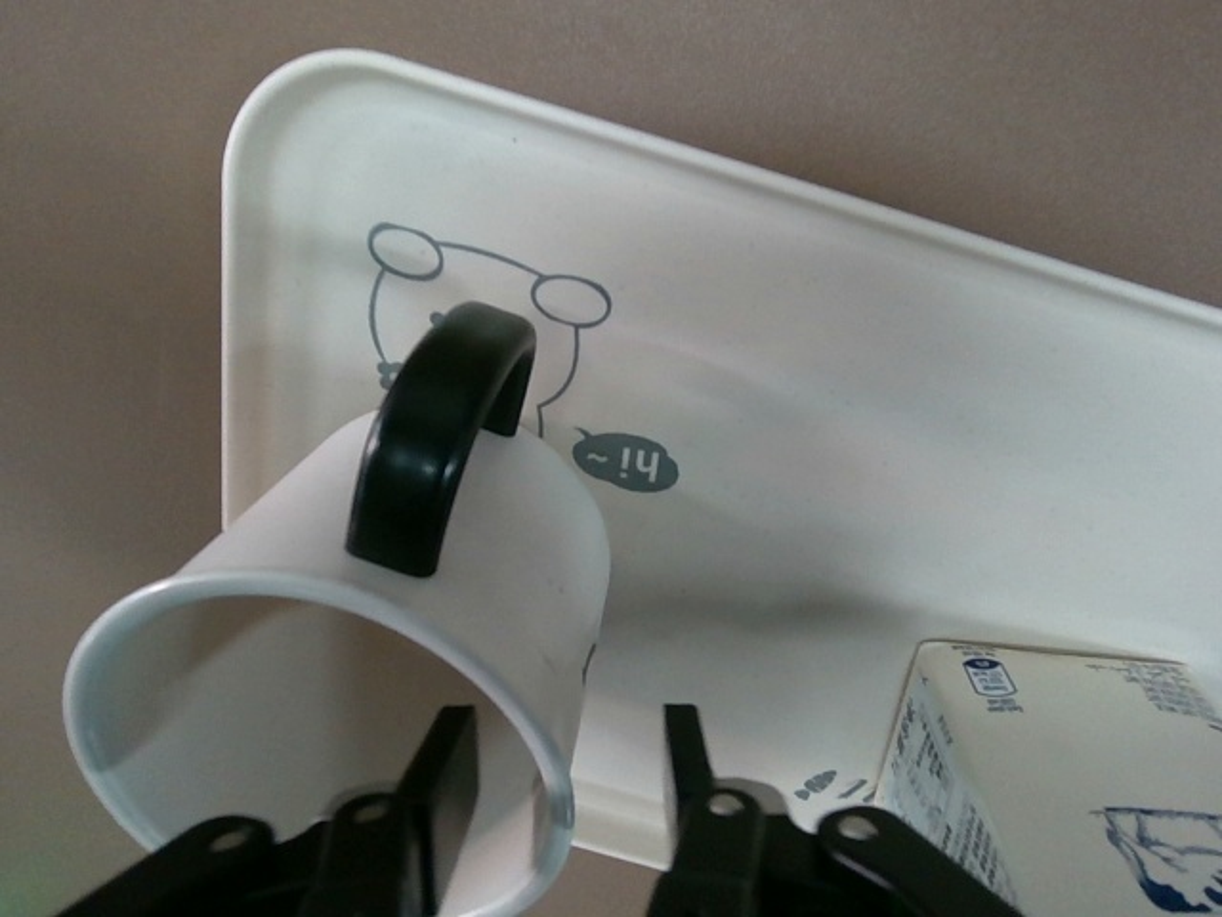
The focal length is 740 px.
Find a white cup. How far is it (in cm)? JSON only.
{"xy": [273, 679], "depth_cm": 17.9}
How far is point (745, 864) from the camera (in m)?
0.10
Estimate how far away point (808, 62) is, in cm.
15.2
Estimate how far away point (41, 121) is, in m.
0.18
